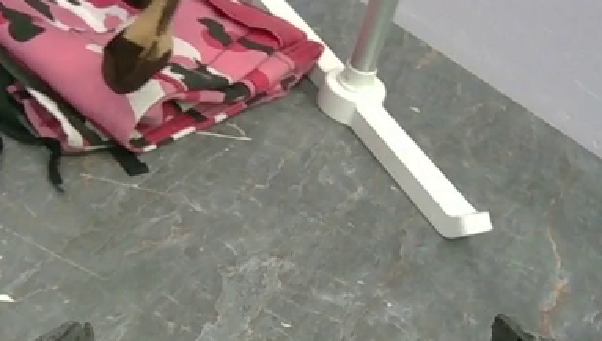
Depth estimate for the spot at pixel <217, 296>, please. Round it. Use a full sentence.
The depth of the spot at pixel <217, 296> is 41 centimetres.
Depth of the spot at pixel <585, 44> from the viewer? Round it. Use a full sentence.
The spot at pixel <585, 44> has a depth from the camera of 74 centimetres.
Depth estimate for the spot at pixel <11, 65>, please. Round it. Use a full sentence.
The spot at pixel <11, 65> lies at roughly 47 centimetres from the camera.
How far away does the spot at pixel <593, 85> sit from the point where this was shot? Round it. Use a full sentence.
In this image, the depth of the spot at pixel <593, 85> is roughly 75 centimetres.
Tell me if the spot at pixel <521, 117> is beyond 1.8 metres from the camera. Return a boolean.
false
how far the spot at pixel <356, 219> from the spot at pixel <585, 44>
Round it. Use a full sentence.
The spot at pixel <356, 219> and the spot at pixel <585, 44> are 39 centimetres apart.
